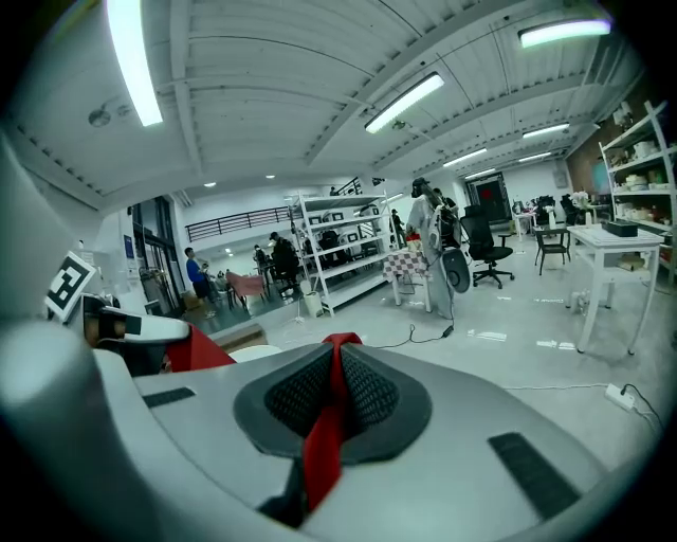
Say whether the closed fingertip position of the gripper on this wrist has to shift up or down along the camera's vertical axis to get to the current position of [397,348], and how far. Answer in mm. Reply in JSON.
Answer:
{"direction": "down", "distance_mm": 683}

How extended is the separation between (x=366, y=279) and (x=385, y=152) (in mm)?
2864

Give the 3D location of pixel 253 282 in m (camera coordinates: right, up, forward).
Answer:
(-1.697, -0.290, 2.904)

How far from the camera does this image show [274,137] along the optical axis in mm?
1837

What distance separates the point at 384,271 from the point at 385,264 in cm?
10.8

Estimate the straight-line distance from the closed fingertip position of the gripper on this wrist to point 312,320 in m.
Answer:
2.453

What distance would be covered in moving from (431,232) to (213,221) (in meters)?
7.524

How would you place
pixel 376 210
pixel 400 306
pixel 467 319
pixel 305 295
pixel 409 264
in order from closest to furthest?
pixel 467 319 → pixel 409 264 → pixel 400 306 → pixel 305 295 → pixel 376 210

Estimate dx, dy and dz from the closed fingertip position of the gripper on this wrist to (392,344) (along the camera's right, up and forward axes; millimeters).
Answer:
(508, -676, 1274)

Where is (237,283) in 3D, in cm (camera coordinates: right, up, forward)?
(-193.4, -29.9, 271.1)

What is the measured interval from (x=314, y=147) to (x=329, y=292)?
2.575 m

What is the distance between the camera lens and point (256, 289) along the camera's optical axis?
294.3 cm

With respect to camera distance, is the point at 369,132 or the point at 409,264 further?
the point at 369,132

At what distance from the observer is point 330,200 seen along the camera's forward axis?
2472 millimetres

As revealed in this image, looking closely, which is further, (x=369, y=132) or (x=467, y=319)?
(x=369, y=132)

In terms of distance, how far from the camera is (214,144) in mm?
1482

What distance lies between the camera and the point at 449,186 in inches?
164.23

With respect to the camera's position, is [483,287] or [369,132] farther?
[369,132]

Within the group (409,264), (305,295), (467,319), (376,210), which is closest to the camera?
(467,319)

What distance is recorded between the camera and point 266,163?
2.305 metres

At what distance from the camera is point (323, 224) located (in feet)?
7.577

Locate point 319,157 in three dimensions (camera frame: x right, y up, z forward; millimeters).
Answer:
(-388, 2156, 2753)

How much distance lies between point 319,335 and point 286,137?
2848 mm

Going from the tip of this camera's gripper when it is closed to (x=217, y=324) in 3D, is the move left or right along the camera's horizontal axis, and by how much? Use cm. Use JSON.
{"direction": "left", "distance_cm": 215.7}

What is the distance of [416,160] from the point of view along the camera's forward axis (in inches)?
137.32

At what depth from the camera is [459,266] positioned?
4.352 feet

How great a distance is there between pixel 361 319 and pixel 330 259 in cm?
164.1
